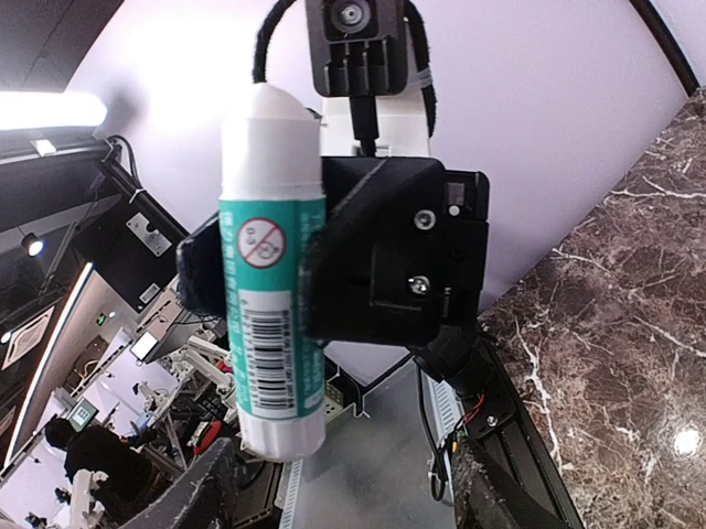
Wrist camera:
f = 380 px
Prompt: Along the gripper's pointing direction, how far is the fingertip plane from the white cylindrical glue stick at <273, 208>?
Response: 0.7 centimetres

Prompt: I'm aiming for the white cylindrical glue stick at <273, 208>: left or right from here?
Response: Left

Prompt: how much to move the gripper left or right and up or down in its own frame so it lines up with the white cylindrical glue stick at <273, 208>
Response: 1.4 centimetres to the left, then 6.6 centimetres up

